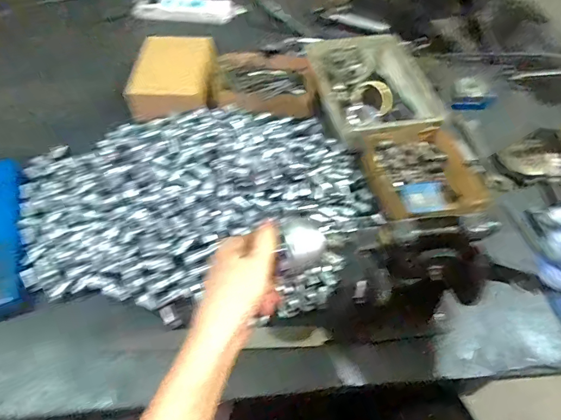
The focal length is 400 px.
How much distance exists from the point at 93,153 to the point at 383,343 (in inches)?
19.57

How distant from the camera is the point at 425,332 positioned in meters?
0.485

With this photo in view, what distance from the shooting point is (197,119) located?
0.668m

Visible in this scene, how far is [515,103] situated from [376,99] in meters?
0.320

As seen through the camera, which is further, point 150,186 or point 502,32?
point 502,32

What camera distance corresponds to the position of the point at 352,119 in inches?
25.88

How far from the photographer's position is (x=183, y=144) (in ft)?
1.874

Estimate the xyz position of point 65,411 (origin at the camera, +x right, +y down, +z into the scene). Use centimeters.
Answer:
(-22.3, 21.0, 42.5)

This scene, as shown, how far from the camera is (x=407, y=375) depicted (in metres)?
0.469

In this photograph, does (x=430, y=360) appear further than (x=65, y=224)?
No

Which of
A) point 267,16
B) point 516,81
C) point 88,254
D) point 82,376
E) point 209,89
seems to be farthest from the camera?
point 267,16

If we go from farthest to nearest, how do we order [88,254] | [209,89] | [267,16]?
[267,16] > [209,89] > [88,254]

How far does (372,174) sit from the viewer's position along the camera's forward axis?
24.51 inches

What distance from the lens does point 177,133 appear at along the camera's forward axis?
2.013 ft

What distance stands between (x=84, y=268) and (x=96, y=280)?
0.022 m

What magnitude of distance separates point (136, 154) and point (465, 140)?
0.533 m

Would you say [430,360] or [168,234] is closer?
[430,360]

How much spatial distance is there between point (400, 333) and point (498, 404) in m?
0.719

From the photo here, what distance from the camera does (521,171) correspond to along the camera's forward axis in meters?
0.636

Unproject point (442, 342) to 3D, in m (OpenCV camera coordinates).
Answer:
(0.196, 0.160, 0.481)

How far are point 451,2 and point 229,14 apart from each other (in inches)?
19.14

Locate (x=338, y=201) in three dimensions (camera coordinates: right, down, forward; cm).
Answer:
(8.4, -1.2, 58.1)

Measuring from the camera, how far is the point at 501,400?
0.985 m
